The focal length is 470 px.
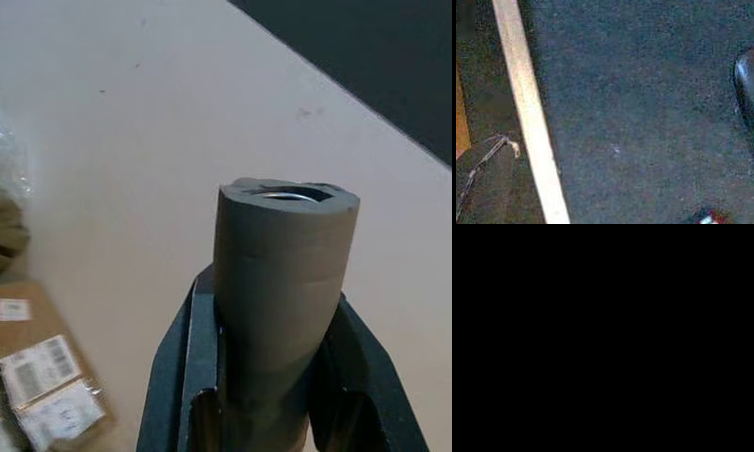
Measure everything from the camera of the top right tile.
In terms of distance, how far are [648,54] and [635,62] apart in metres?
0.02

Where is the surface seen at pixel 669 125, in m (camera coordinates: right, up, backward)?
(0.087, -0.019, -0.630)

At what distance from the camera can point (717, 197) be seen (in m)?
0.64

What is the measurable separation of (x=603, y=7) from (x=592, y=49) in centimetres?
5.8

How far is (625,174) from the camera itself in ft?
2.13

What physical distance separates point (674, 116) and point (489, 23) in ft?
0.94

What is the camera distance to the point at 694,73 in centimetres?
61.3

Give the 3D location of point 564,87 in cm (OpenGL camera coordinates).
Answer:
(-5.6, 3.4, -64.5)

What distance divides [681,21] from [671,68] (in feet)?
0.21

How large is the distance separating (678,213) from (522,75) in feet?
0.94

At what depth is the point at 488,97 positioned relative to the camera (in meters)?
0.66

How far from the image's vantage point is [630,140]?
0.64 meters

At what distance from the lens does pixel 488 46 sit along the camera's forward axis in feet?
2.14

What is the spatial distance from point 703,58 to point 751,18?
79 millimetres

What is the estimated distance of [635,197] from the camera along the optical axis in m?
0.65

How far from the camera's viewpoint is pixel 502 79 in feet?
2.16

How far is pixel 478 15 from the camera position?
647mm

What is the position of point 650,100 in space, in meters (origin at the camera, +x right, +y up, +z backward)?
(0.062, 0.015, -0.629)
